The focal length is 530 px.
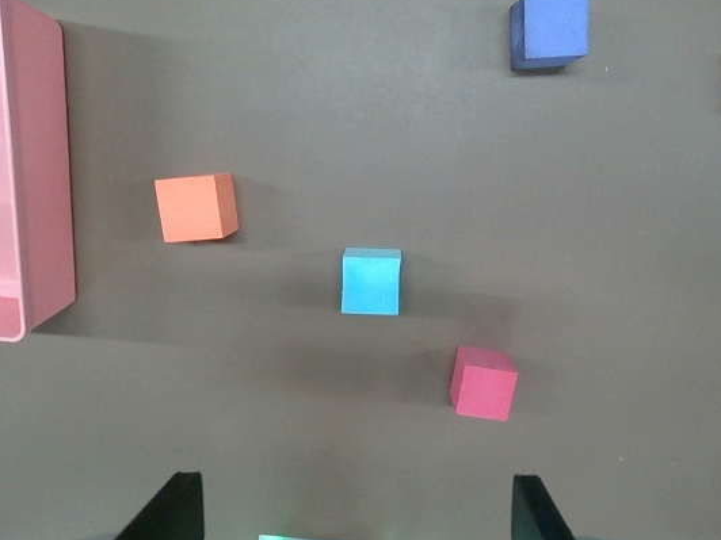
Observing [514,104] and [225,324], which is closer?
[514,104]

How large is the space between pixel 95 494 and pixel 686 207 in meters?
0.80

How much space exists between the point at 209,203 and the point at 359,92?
0.634 ft

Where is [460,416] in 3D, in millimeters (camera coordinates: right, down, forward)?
(122, 179, 630)

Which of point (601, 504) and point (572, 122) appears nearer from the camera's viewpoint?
point (572, 122)

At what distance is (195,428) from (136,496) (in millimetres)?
129

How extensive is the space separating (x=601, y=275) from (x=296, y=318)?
0.35 m

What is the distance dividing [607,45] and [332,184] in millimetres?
322

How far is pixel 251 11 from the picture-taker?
0.55 meters

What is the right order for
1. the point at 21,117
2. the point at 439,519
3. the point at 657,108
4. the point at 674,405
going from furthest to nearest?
the point at 439,519 > the point at 674,405 > the point at 657,108 > the point at 21,117

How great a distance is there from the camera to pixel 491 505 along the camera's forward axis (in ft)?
2.15

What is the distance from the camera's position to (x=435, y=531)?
2.185 ft

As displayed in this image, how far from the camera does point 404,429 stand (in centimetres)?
63.7

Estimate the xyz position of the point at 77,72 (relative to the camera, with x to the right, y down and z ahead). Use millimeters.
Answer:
(-293, -206, 569)

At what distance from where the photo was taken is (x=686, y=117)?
0.54 m

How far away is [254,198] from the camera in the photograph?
1.925 ft

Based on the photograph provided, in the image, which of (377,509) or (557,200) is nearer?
(557,200)

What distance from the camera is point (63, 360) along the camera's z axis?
640 millimetres

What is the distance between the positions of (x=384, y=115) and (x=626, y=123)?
26.0 cm

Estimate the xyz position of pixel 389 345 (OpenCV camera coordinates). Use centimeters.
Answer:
(3.5, 9.0, 61.5)

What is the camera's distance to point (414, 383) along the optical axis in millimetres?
624

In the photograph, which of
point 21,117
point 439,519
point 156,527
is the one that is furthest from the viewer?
point 439,519

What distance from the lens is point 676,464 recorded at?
0.63 meters
